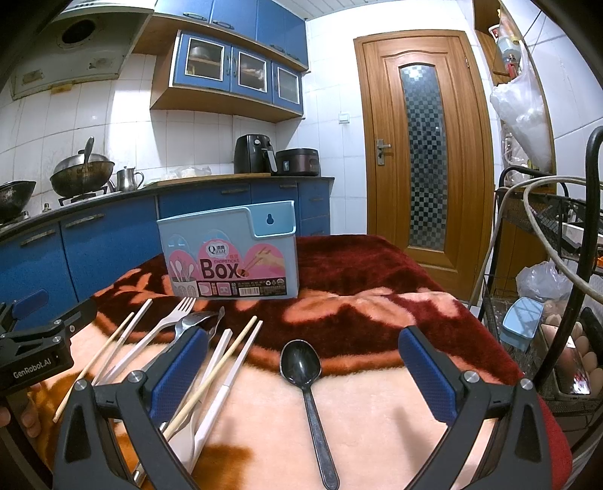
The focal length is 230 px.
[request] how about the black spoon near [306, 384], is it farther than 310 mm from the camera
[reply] Nope.
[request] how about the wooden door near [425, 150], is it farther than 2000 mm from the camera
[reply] Nope.
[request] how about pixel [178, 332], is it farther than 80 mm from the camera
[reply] Yep.
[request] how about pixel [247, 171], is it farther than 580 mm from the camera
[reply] Yep.
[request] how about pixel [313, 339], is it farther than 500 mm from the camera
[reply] Nope.
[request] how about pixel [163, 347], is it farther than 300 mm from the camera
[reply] Nope.
